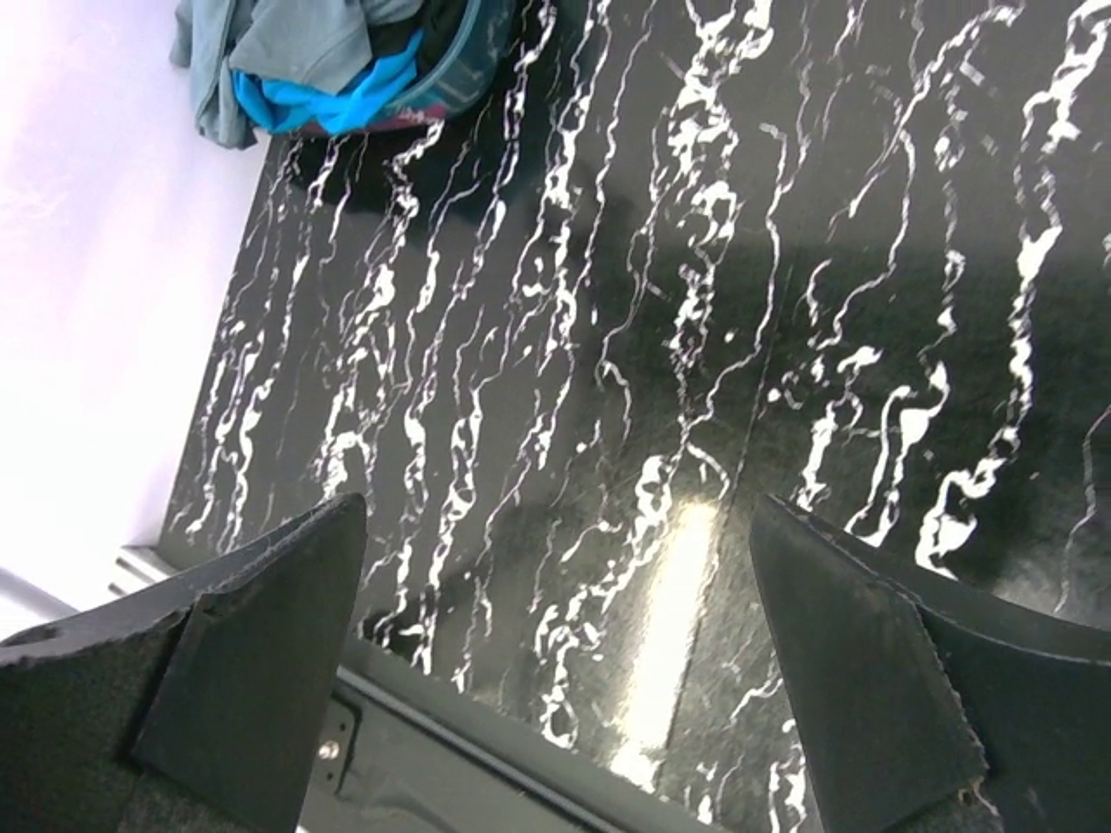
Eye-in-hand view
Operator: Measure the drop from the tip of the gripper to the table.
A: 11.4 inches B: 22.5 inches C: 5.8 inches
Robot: A
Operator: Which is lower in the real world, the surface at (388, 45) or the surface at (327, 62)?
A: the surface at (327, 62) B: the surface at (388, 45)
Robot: B
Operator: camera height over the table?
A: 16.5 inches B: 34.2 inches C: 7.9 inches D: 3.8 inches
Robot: A
